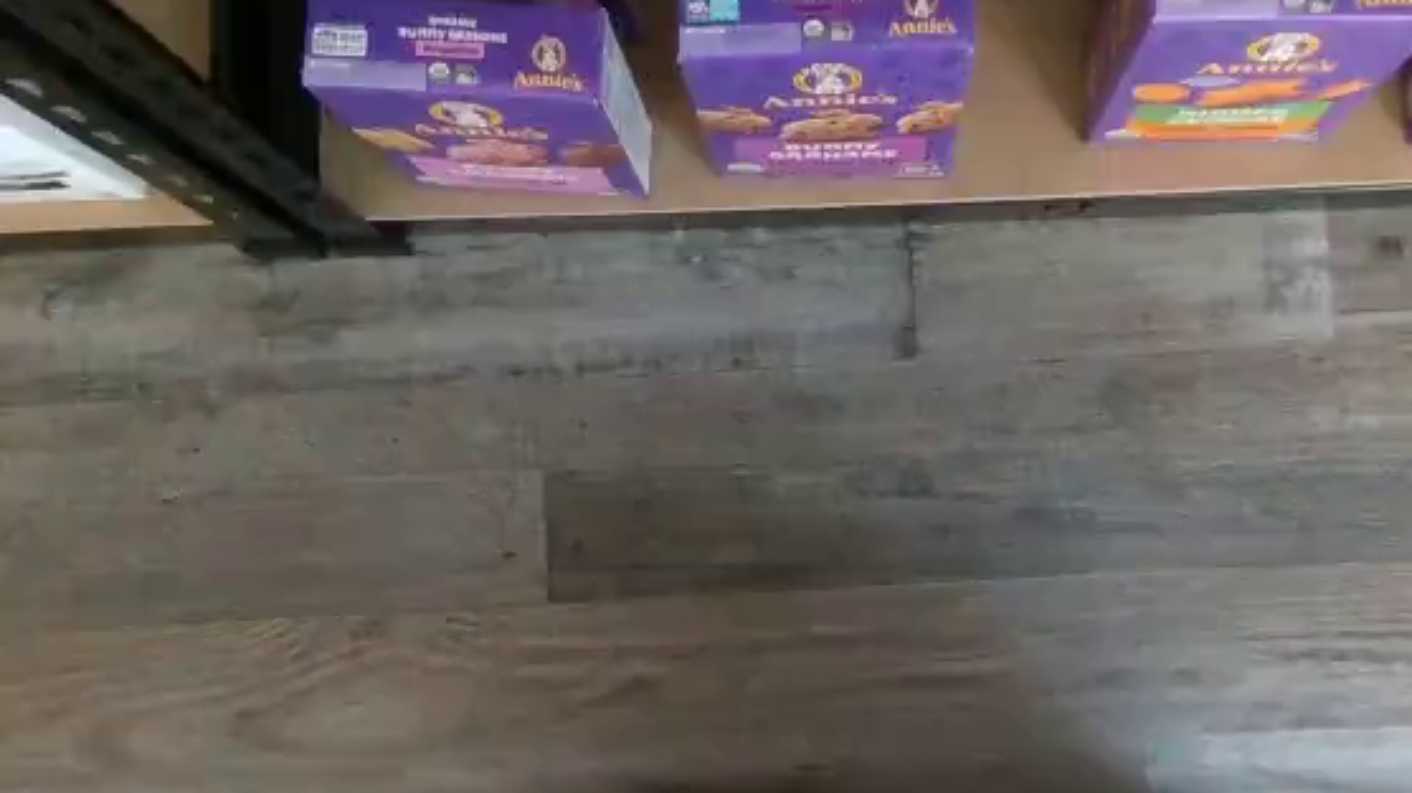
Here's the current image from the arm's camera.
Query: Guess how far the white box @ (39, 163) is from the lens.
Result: About 83.1 cm
